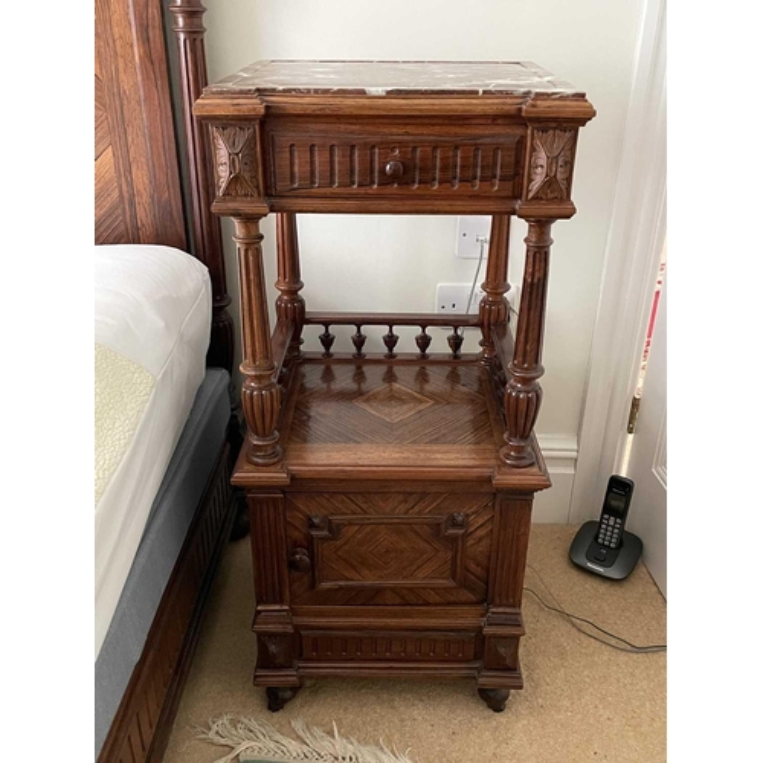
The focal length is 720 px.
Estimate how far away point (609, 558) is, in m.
1.46
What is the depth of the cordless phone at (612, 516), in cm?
145.9
